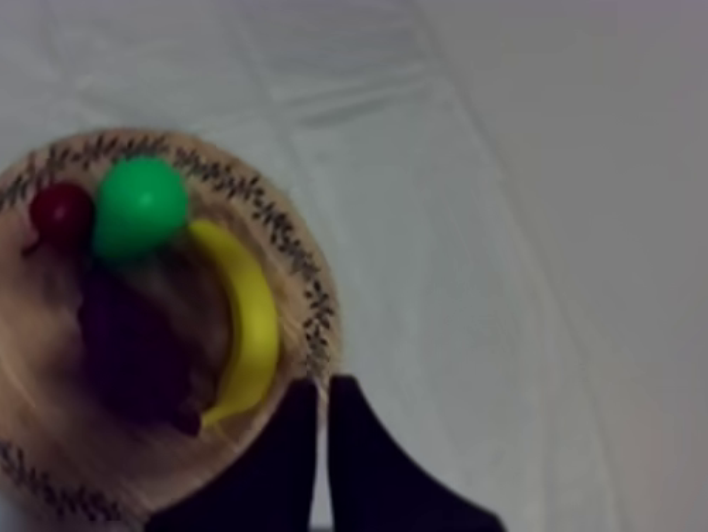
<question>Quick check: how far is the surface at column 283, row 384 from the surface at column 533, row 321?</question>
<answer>0.248 meters</answer>
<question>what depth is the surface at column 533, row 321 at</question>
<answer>0.491 meters</answer>
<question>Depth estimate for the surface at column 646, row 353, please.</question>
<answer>0.488 meters</answer>
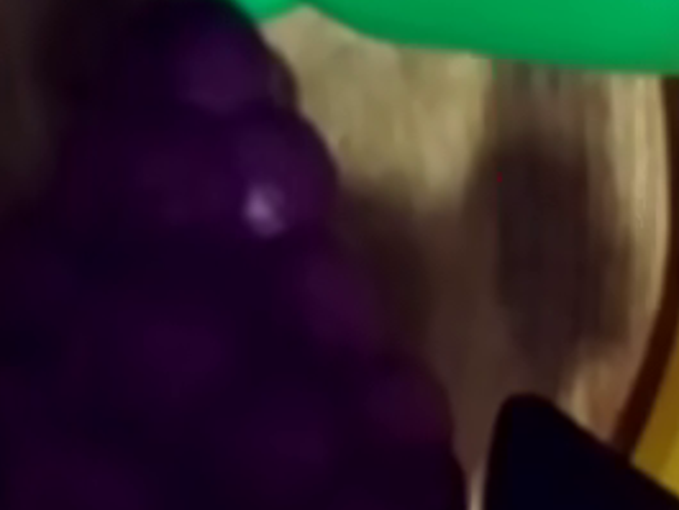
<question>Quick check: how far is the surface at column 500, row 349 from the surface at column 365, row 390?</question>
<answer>0.053 meters</answer>
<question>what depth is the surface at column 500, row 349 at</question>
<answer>0.148 meters</answer>
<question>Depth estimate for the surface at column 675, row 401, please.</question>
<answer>0.147 meters</answer>
